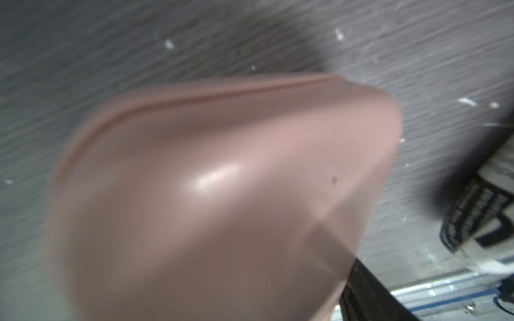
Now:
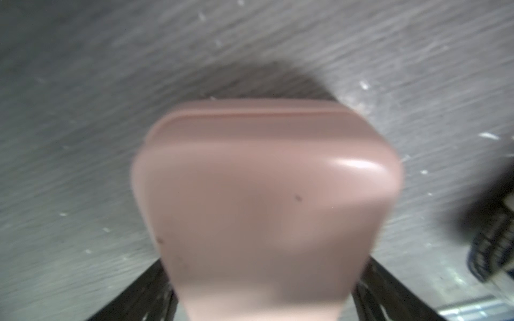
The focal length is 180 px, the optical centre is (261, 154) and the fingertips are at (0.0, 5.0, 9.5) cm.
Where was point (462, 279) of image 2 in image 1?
[435, 254]
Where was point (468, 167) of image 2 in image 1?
[445, 136]
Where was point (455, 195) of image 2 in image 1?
[432, 167]
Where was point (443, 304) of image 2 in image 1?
[417, 278]
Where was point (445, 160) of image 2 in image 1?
[423, 128]
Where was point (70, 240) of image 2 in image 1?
[21, 213]
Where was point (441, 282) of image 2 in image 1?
[416, 257]
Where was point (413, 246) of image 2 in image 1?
[390, 220]
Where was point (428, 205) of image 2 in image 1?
[405, 177]
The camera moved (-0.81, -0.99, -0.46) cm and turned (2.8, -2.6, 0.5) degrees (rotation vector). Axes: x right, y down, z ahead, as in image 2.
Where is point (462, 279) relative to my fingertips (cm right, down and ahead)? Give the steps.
Same point in image 1: (435, 254)
Lens distortion: small, but non-square pixels can throw off triangulation
Depth by eye ≈ 13.8 cm
Right of the camera ≈ 15.4 cm
Down from the camera ≈ 9.0 cm
From the fingertips = (right, down, depth) - fingertips = (15.4, 9.0, 13.8) - (0.0, 5.0, 9.5) = (15.4, 4.0, 4.3) cm
Between the fingers? no
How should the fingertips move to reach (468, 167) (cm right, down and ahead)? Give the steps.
Same point in image 1: (445, 136)
Lens distortion: small, but non-square pixels can throw off triangulation
Depth by eye ≈ 8.1 cm
Right of the camera = (x - centre x) × depth / focal length = (468 - 261) × 8.1 / 180 = 9.3 cm
Down from the camera = (y - centre y) × depth / focal length = (167 - 154) × 8.1 / 180 = 0.6 cm
From the fingertips = (right, down, depth) - fingertips = (9.3, 0.6, 8.1) - (0.0, 5.0, 9.5) = (9.3, -4.4, -1.4) cm
Between the fingers? no
